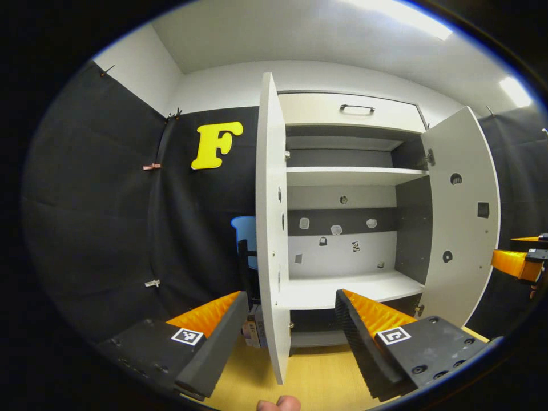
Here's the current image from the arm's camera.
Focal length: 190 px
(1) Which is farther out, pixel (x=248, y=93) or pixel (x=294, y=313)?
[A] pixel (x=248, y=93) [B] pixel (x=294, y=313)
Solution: [A] pixel (x=248, y=93)
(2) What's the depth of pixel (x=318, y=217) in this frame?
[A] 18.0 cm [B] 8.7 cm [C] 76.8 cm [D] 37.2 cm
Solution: [C] 76.8 cm
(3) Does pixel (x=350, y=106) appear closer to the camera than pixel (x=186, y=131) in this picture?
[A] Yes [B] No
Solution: [A] Yes
